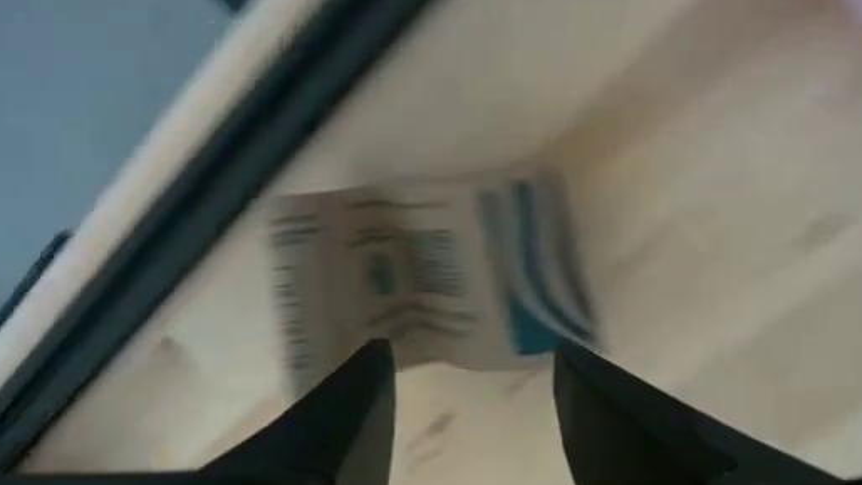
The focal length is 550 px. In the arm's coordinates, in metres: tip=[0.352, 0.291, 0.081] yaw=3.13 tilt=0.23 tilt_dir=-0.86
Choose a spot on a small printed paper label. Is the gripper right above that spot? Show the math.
Small printed paper label: pixel (421, 289)
Spot straight below the gripper: (496, 313)
Offset right in the picture ~ -0.023 m
Offset up in the picture ~ 0.007 m
Picture right, in the arm's axes = (cos(yaw), sin(yaw)) = (cos(3.13), sin(3.13)) = (-1.000, 0.012)
Picture up, in the arm's axes = (-sin(yaw), cos(yaw)) = (-0.012, -1.000)
Move = offset right * picture right + offset up * picture up = -0.023 * (-1.000, 0.012) + 0.007 * (-0.012, -1.000) = (0.023, -0.007) m
Target = tip + move = (0.352, 0.291) + (0.023, -0.007) = (0.375, 0.284) m
Length of the move = sqrt(0.023**2 + (-0.007)**2) = 0.024 m
Lined up (within 0.02 m)? 0.024 >= 0.02, so no
